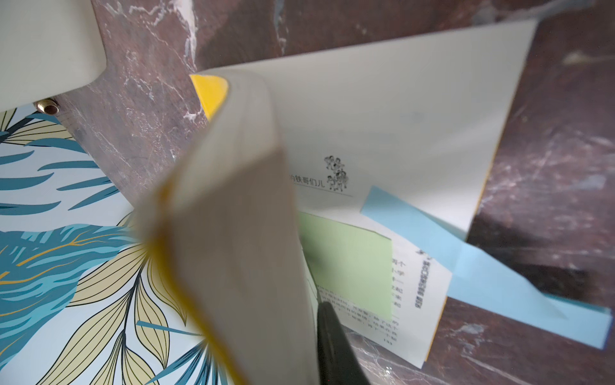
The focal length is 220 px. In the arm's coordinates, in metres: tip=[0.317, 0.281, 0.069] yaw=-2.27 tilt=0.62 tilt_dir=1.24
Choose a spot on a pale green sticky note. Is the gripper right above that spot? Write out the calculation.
Pale green sticky note: pixel (349, 254)
Going straight down, the gripper lands at: (353, 230)
Gap right in the image ≈ 0.001 m
Gap up in the image ≈ -0.023 m
Image right, in the arm's axes = (cos(yaw), sin(yaw)) = (cos(-2.27), sin(-2.27)) = (-0.644, -0.765)
Image up, in the arm's axes = (-sin(yaw), cos(yaw)) = (0.765, -0.644)
Move = gap right × image right + gap up × image up = 0.001 × (-0.644, -0.765) + (-0.023) × (0.765, -0.644) = (-0.018, 0.014) m
Target = tip + move = (0.317, 0.281) + (-0.018, 0.014) = (0.299, 0.295) m
Length of the move = √((-0.018)² + 0.014²) = 0.023 m
Lined up (within 0.02 m)? 0.023 ≥ 0.02, so no
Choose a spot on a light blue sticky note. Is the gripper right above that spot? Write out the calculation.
Light blue sticky note: pixel (485, 284)
Going straight down, the gripper lands at: (353, 230)
Gap right in the image ≈ 0.064 m
Gap up in the image ≈ 0.008 m (measured parallel to the ground, though from here the point appears below the landing spot)
Image right, in the arm's axes = (cos(yaw), sin(yaw)) = (cos(-2.27), sin(-2.27)) = (-0.644, -0.765)
Image up, in the arm's axes = (-sin(yaw), cos(yaw)) = (0.765, -0.644)
Move = gap right × image right + gap up × image up = 0.064 × (-0.644, -0.765) + 0.008 × (0.765, -0.644) = (-0.035, -0.054) m
Target = tip + move = (0.317, 0.281) + (-0.035, -0.054) = (0.282, 0.227) m
Length of the move = √((-0.035)² + (-0.054)²) = 0.064 m
Lined up (within 0.02 m)? 0.064 ≥ 0.02, so no
